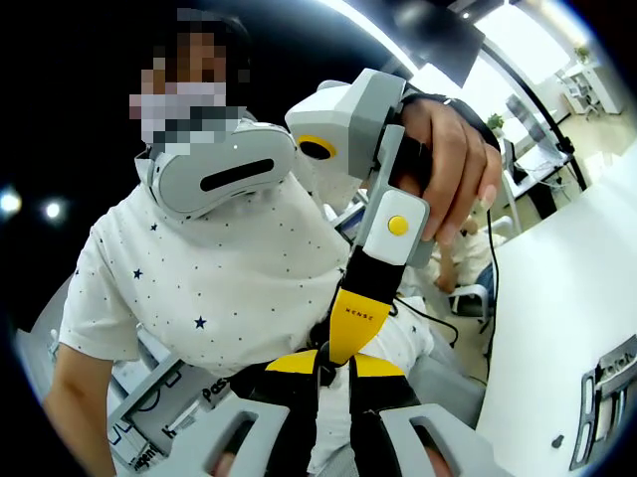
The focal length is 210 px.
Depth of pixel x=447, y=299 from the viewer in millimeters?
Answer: 942 millimeters.
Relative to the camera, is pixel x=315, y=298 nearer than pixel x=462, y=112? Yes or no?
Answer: No.
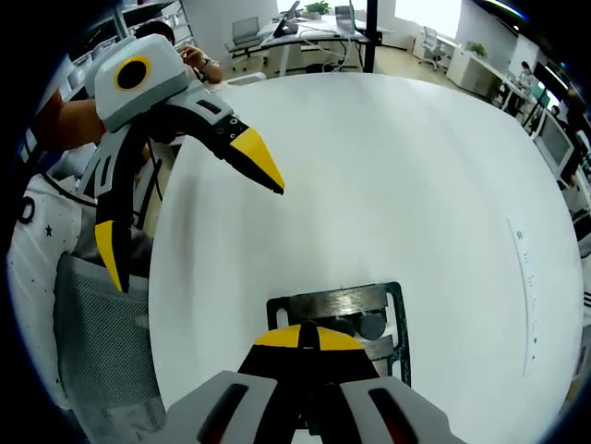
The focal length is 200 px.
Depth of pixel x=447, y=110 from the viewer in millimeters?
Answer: 306 millimeters.
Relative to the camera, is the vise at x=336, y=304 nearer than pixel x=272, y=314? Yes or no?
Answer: Yes.
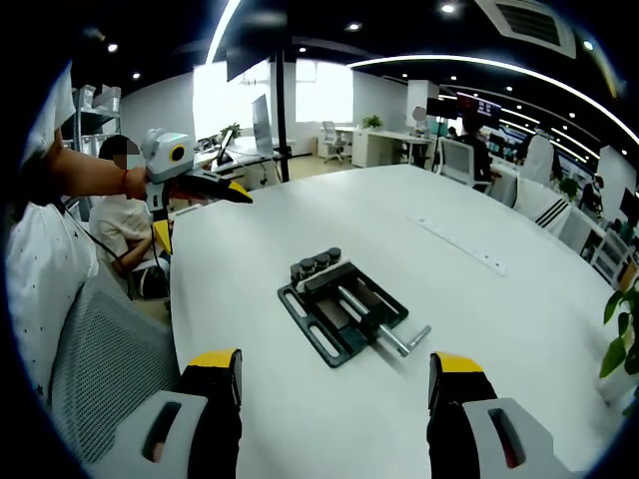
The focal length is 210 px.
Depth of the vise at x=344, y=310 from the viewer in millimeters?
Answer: 268 millimeters.
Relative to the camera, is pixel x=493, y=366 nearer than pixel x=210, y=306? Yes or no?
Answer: Yes.
